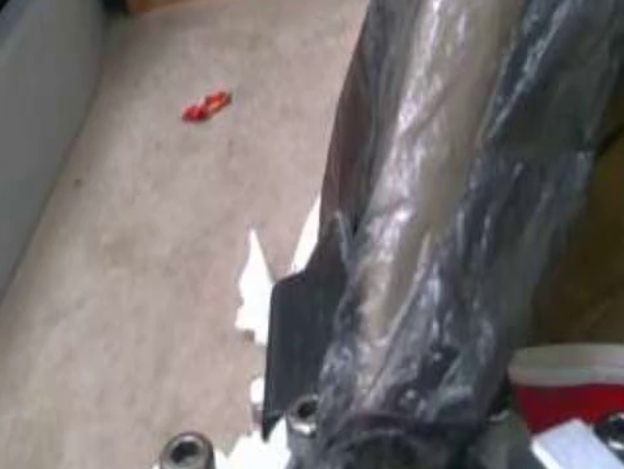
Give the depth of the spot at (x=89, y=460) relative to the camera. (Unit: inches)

24.1 inches

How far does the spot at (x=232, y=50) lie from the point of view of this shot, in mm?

1088 millimetres

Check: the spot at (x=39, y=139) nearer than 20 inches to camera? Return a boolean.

False

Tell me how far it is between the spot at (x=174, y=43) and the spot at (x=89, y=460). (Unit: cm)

69.0 centimetres

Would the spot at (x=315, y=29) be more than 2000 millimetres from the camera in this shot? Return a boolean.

False

